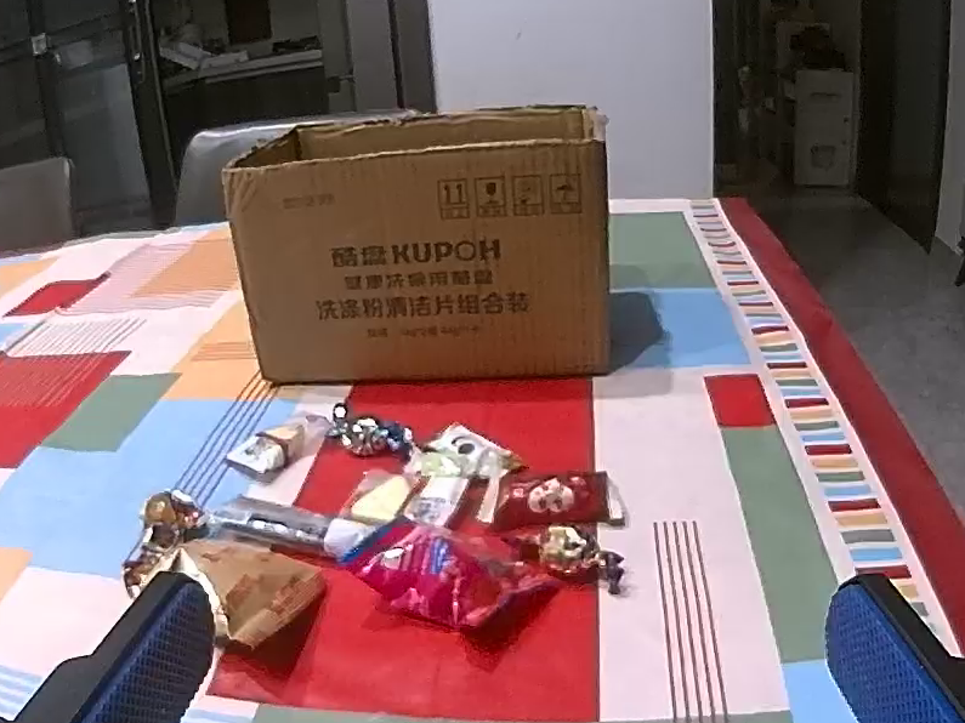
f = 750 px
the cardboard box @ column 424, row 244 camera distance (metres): 0.44
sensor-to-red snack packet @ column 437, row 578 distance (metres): 0.29
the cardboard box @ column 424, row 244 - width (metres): 0.23
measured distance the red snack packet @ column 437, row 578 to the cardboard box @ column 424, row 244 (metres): 0.22
